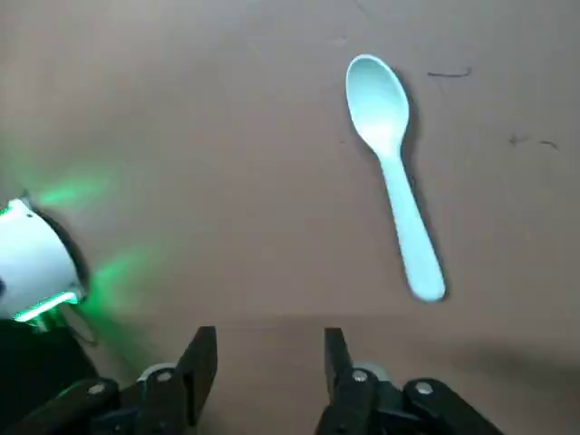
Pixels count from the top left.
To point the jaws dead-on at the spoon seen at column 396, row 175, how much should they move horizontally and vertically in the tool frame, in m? It's 0.072 meters right and 0.074 meters up.
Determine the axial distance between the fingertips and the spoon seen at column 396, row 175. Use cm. It's 6.6 centimeters.
